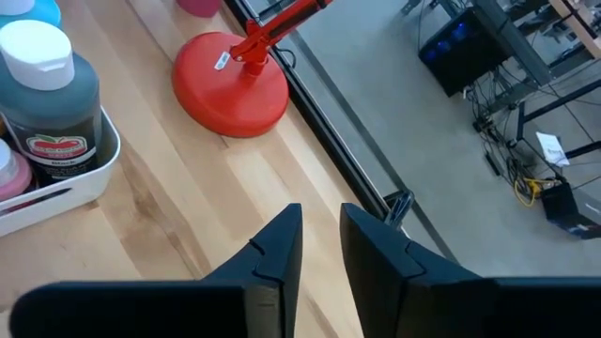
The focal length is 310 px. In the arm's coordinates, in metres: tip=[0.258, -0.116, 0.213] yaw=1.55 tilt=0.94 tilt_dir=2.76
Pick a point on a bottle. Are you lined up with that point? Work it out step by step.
Bottle: at (49, 79)
Going straight down, the gripper lands at: (207, 288)
Offset right in the image: about -0.120 m
Offset up in the image: about 0.076 m
Image right, in the arm's axes = (cos(yaw), sin(yaw)) = (cos(1.55), sin(1.55)) = (0.021, 1.000)
Image up, in the arm's axes = (-sin(yaw), cos(yaw)) = (-1.000, 0.021)
Move = offset right * image right + offset up * image up = -0.120 * (0.021, 1.000) + 0.076 * (-1.000, 0.021) = (-0.079, -0.118) m
Target = tip + move = (0.258, -0.116) + (-0.079, -0.118) = (0.179, -0.234) m
Distance to move = sqrt((-0.079)^2 + (-0.118)^2) = 0.142 m
Lined up (within 0.02 m)? 0.142 >= 0.02, so no
